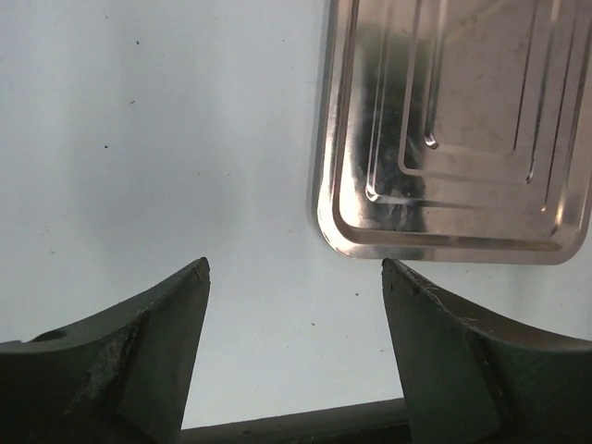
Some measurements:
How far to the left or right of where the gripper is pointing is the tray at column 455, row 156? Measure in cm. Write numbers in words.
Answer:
Right: twelve centimetres.
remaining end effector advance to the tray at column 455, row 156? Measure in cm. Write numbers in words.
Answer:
Fourteen centimetres.
